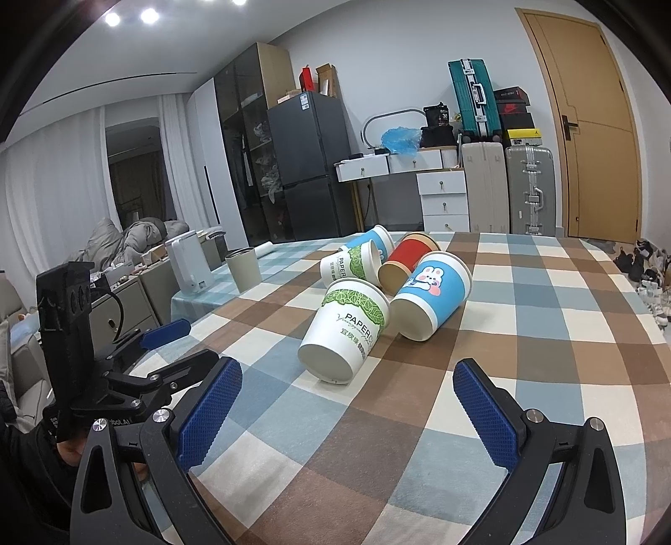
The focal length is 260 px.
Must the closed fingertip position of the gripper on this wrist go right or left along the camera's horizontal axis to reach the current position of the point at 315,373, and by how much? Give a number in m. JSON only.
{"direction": "left", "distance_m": 0.030}

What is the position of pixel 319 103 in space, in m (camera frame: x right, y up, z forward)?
(-0.250, 1.736, 1.943)

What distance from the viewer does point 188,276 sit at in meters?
0.88

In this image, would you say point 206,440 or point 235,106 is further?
point 235,106

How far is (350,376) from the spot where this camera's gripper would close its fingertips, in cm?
9.9

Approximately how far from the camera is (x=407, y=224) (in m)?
2.46

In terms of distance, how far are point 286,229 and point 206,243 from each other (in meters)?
1.79

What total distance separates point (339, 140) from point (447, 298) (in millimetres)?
2481

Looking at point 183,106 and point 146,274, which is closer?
point 146,274

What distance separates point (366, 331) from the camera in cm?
23.1

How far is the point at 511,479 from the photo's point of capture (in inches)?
1.57

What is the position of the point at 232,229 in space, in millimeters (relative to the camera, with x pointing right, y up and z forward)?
(-1694, 893, 3510)

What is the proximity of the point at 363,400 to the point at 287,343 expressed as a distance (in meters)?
0.14

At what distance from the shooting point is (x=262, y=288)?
0.51 metres

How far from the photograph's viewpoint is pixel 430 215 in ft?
6.04

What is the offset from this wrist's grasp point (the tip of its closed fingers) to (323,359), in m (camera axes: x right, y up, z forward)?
(-0.021, -0.025, 0.089)

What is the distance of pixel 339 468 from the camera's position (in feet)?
0.50

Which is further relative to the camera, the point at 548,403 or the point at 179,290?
the point at 179,290

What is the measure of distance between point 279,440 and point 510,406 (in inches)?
7.10

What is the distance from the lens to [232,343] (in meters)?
0.33

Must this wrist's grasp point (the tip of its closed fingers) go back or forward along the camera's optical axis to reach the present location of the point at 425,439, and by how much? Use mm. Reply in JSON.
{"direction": "forward", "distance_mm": 31}

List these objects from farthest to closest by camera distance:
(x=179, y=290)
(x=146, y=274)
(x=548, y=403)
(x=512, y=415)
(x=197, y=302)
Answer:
(x=179, y=290) > (x=146, y=274) > (x=197, y=302) > (x=548, y=403) > (x=512, y=415)

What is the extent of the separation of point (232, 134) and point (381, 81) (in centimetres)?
200.7

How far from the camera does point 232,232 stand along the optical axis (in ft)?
11.64

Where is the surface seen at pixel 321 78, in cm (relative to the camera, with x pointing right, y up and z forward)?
(-27.0, 234.9, 215.5)

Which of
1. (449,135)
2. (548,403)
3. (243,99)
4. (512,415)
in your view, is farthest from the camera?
(243,99)

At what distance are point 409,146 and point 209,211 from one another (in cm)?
326.4
